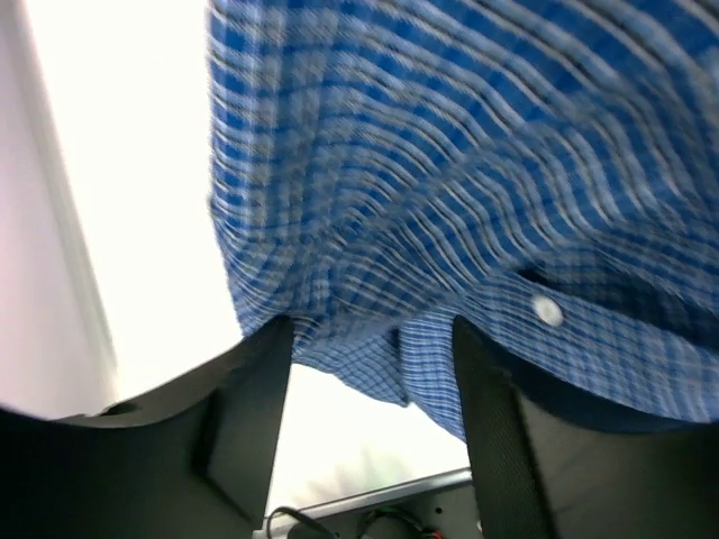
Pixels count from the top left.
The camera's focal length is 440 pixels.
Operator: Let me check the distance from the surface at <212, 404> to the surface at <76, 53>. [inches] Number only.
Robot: 22.5
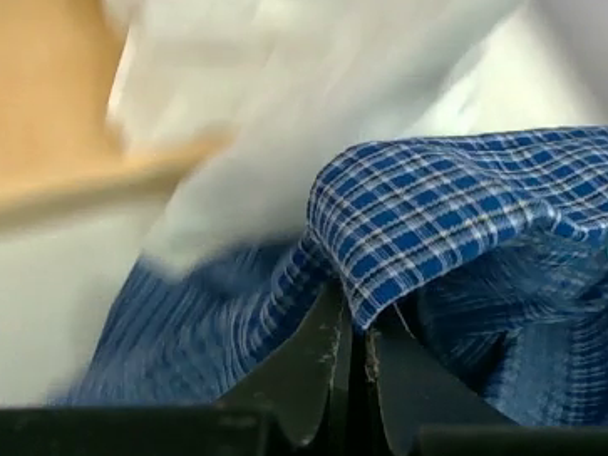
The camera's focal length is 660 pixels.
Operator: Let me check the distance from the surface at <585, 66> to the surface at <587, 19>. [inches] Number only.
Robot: 2.3
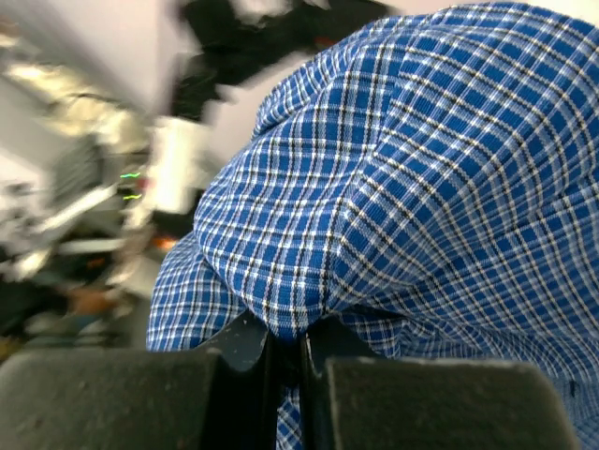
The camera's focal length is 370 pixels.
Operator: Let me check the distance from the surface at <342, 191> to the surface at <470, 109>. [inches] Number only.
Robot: 1.5
